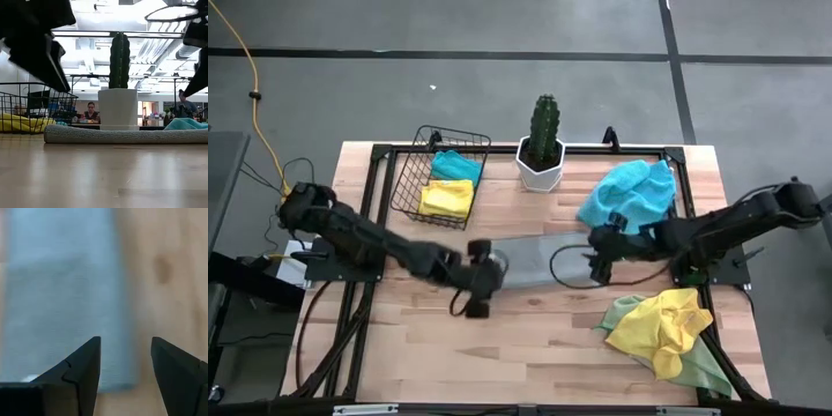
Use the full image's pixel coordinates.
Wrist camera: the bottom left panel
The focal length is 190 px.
fingertip advance needed to reach the towel at (62, 294): 11.1 cm
the towel at (62, 294) lateral offset from the gripper axis: Left 6.8 cm
